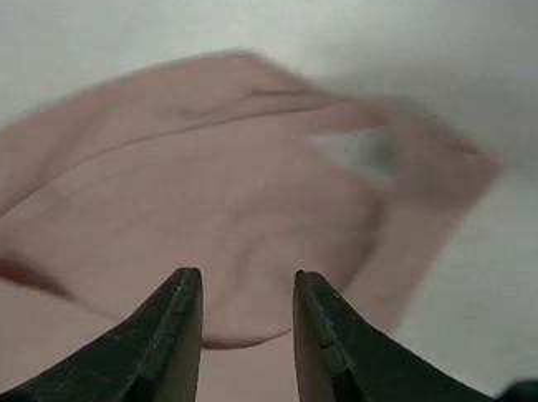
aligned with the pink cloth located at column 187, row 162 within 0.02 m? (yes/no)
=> No
